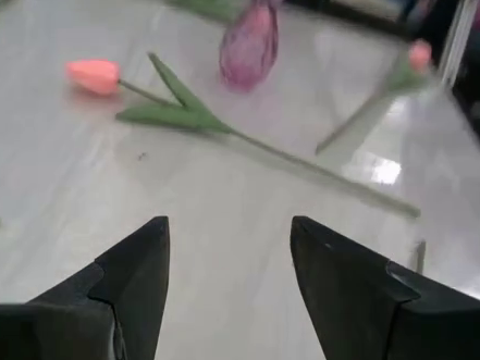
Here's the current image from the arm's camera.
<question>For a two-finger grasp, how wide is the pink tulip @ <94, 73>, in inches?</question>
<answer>1.1 in</answer>
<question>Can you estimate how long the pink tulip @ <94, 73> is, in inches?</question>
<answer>1.7 in</answer>
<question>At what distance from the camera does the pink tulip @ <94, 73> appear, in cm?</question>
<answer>30.3 cm</answer>
